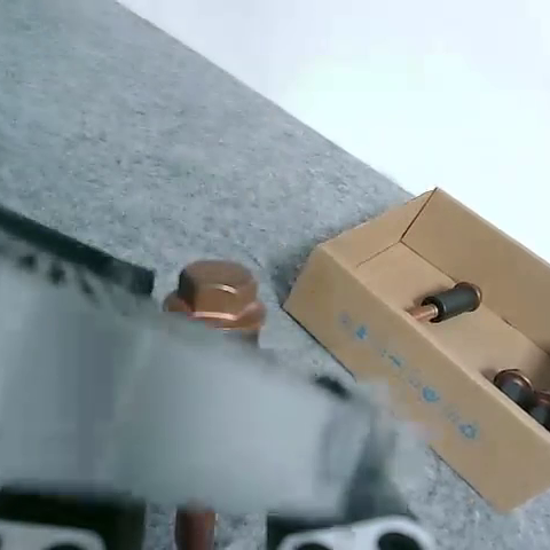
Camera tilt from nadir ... 52°
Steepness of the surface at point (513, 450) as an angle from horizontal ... 90°
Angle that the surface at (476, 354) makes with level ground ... 0°
